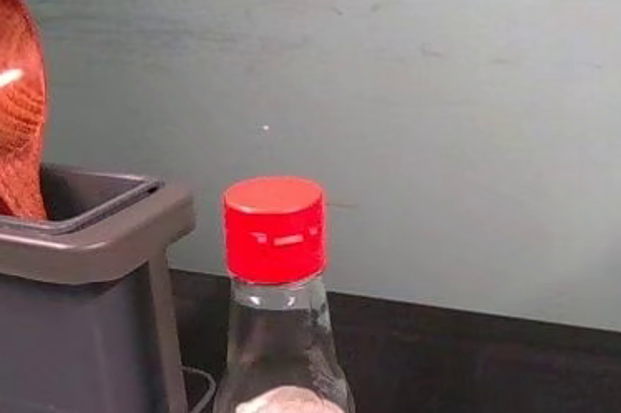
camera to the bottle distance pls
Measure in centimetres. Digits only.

20.0

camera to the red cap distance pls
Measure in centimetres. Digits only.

17.3

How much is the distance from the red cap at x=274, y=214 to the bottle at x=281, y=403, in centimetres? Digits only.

6.2

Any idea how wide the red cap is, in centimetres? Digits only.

2.7

